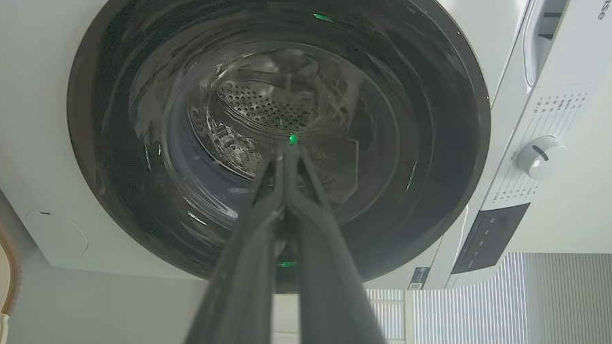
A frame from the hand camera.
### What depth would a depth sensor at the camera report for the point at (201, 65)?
36.4 centimetres.

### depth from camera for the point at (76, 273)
73.5 centimetres.

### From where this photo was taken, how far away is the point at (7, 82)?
38.7 centimetres.

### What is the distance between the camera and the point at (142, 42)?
31.9 centimetres.

